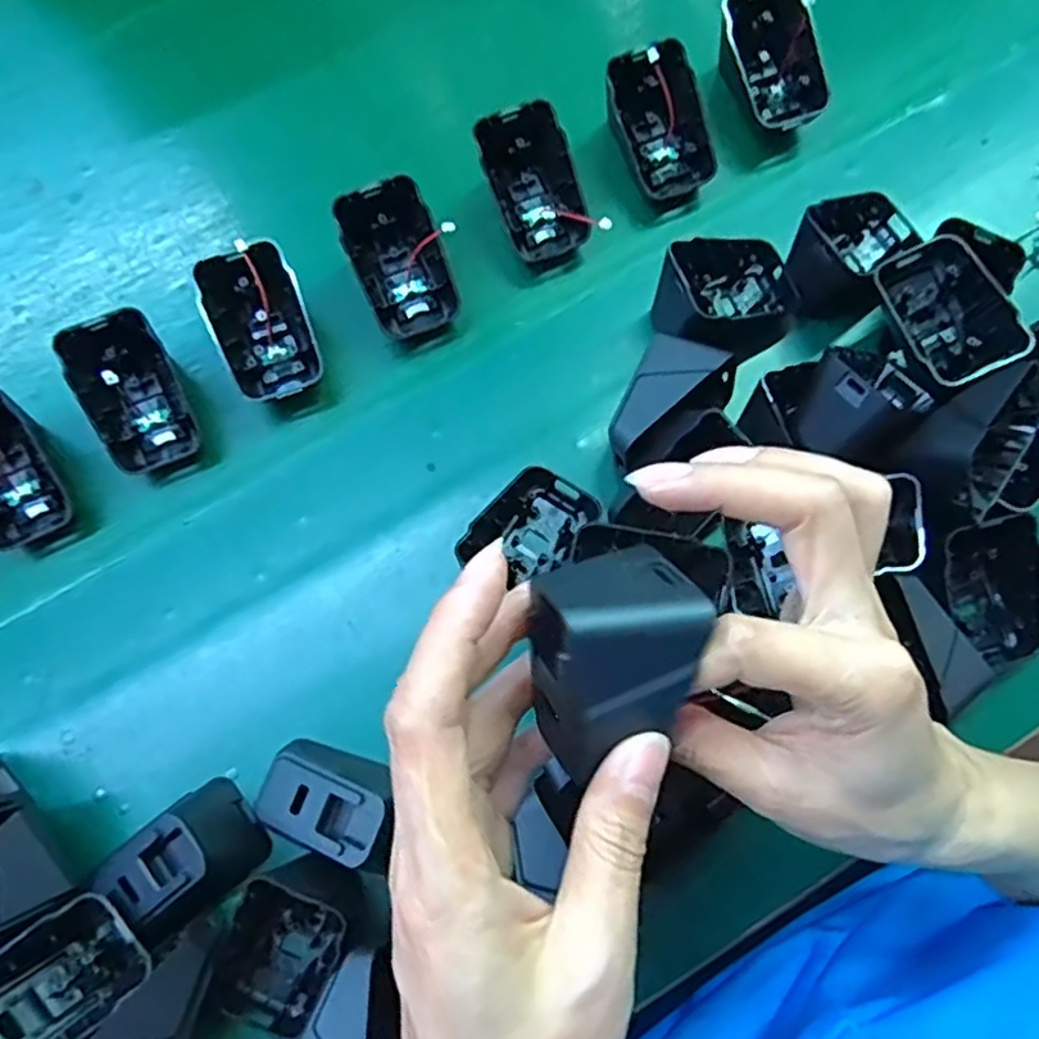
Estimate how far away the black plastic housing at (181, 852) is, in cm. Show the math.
Edge pixels: (121, 912), (251, 808)
True size ≈ 7.0 cm
Size in the image = √((251 - 121)² + (912 - 808)²) = 166 px
Focal length ≈ 750 px
Depth = focal length · true size / size in the image = 750 · 7.0 / 166 = 31.6 cm
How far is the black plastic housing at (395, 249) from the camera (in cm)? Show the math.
Edge pixels: (368, 186), (437, 337)
True size ≈ 8.4 cm
Size in the image = √((437 - 368)² + (337 - 186)²) = 166 px
Depth = focal length · true size / size in the image = 750 · 8.4 / 166 = 38.0 cm
